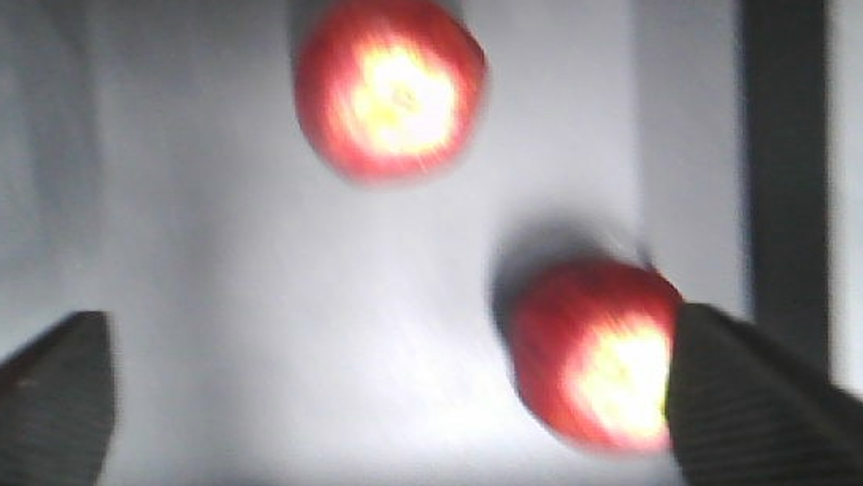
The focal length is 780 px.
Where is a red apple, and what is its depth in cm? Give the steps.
Location: (392, 70)
Edges: (298, 58), (475, 115)
Size in the image = √((475 - 298)² + (115 - 58)²) = 186 px
Real size ≈ 6.6 cm
Distance from the camera = focal length · real size / size in the image = 780 · 6.6 / 186 = 27.7 cm
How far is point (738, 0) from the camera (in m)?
0.34
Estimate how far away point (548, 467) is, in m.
0.36
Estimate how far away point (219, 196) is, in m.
0.35
